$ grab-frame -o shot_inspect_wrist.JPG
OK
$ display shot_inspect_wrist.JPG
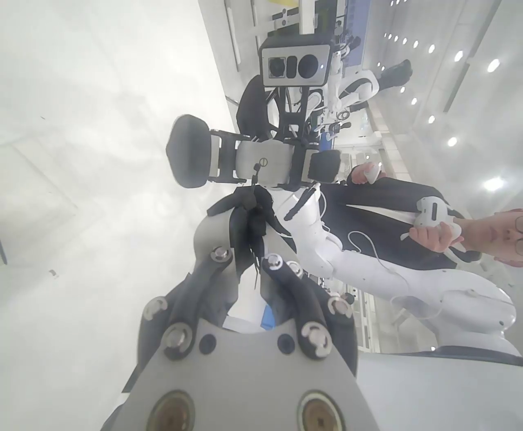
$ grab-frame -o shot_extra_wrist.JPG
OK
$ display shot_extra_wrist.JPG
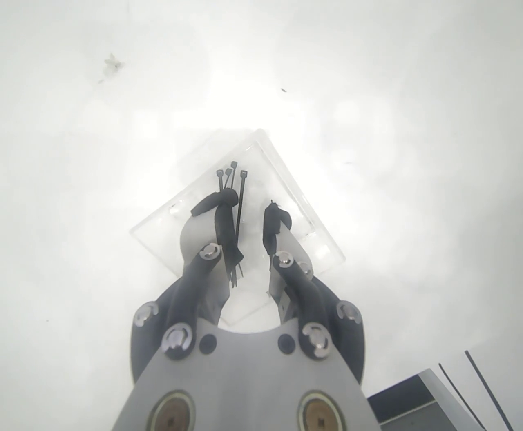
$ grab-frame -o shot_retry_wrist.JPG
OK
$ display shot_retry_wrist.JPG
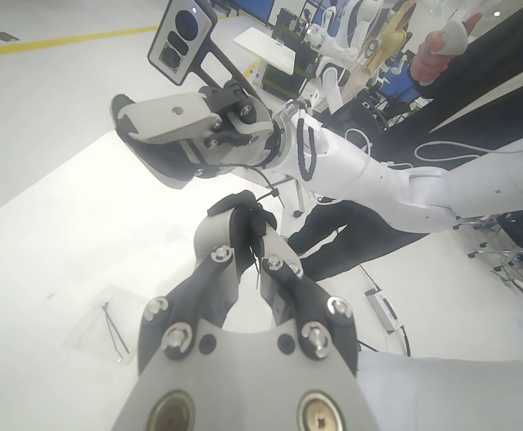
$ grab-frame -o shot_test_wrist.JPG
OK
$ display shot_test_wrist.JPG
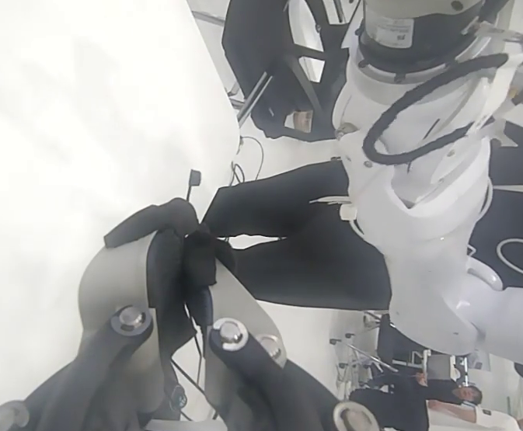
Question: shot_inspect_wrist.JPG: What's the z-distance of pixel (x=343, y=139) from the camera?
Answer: around 218.8 in

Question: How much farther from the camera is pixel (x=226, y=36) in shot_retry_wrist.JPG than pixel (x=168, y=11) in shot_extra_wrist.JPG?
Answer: 145.5 in

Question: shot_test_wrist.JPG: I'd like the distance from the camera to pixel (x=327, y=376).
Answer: around 136.9 in

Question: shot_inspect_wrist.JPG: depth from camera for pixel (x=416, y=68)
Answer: around 189.3 in

